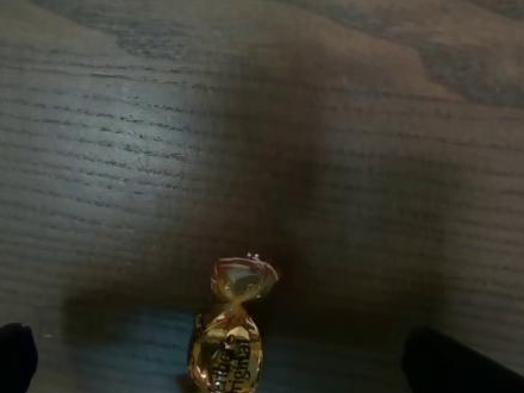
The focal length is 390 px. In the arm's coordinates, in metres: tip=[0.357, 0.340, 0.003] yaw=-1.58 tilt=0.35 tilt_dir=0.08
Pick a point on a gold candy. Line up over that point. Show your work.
Gold candy: pixel (228, 344)
Spot straight below the gripper: (229, 322)
Error right in the picture: about 0.000 m
Error up in the picture: about -0.006 m
Picture right, in the arm's axes = (cos(yaw), sin(yaw)) = (cos(-1.58), sin(-1.58)) = (-0.009, -1.000)
Picture up, in the arm's axes = (-sin(yaw), cos(yaw)) = (1.000, -0.009)
Move = error right * picture right + error up * picture up = 0.000 * (-0.009, -1.000) + (-0.006) * (1.000, -0.009) = (-0.006, 0.000) m
New position = tip + move = (0.357, 0.340) + (-0.006, 0.000) = (0.351, 0.340) m
Distance to move = sqrt((-0.006)^2 + 0.000^2) = 0.006 m
Lined up before the move (within 0.02 m)? 0.006 < 0.02, so yes
